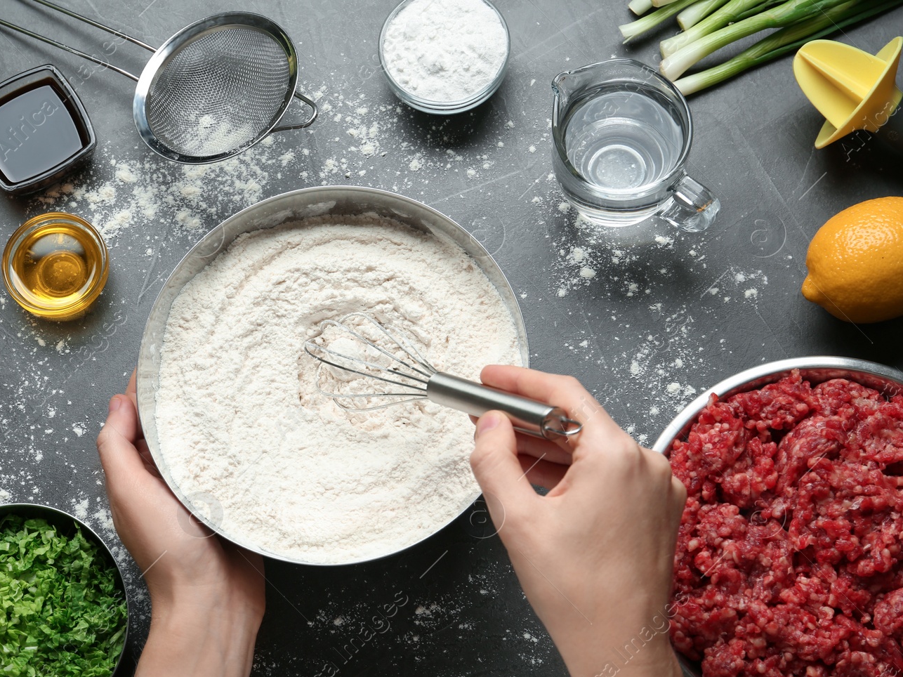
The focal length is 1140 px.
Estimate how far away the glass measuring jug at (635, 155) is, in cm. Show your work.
Opposite edges: (625, 58), (625, 226)
True span ≈ 9.6 cm
Apparent span = 226 - 58 = 168 px
Distance from the camera = focal length * true span / apparent span = 1140 * 9.6 / 168 = 65.1 cm
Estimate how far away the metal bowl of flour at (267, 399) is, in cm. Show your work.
Opposite edges: (138, 360), (528, 360)
True span ≈ 21.0 cm
Apparent span = 528 - 138 = 390 px
Distance from the camera = focal length * true span / apparent span = 1140 * 21.0 / 390 = 61.4 cm
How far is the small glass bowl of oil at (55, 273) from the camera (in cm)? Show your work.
Opposite edges: (55, 211), (55, 319)
True span ≈ 6.3 cm
Apparent span = 319 - 211 = 108 px
Distance from the camera = focal length * true span / apparent span = 1140 * 6.3 / 108 = 66.5 cm
